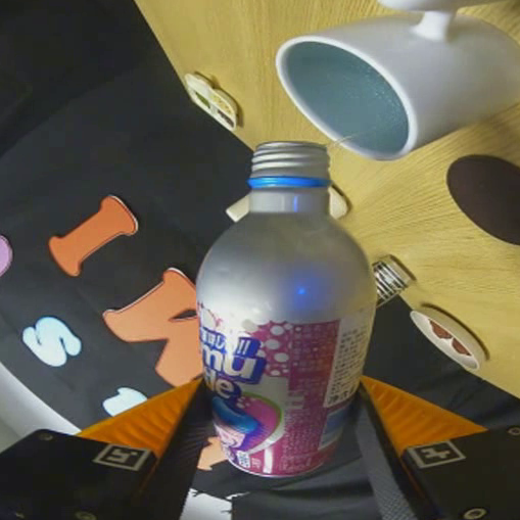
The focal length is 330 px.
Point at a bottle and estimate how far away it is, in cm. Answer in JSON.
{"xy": [285, 315], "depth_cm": 9.3}
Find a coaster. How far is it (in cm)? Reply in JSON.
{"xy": [502, 199], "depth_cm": 17.1}
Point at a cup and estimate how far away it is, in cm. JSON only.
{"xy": [426, 69], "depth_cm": 7.0}
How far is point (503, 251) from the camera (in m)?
0.21
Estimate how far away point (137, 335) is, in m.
0.76
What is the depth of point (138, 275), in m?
0.73
